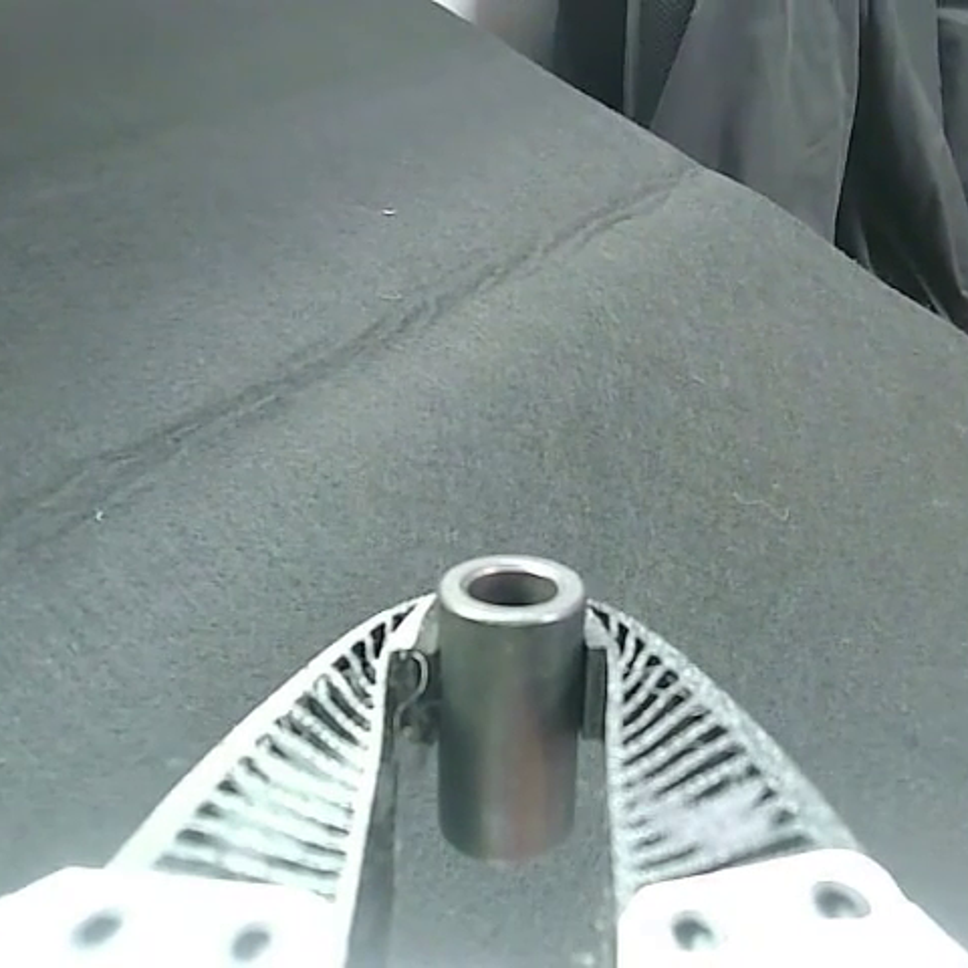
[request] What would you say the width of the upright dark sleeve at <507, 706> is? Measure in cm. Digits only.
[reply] 2.1
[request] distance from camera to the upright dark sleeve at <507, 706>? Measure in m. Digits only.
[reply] 0.120
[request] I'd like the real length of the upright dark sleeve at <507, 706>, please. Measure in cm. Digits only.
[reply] 4.2
